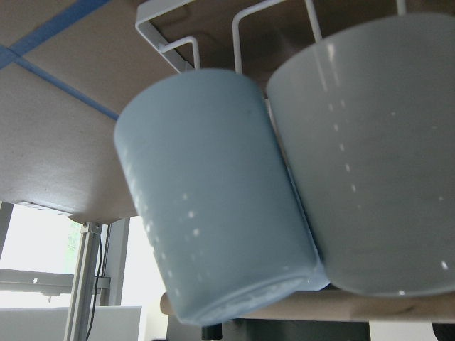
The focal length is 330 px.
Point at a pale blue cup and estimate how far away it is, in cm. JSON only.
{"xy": [213, 191], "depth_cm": 12.2}
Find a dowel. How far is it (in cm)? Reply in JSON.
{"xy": [370, 306], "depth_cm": 14.2}
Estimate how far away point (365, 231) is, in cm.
10.3
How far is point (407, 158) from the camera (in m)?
0.099
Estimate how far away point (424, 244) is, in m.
0.096
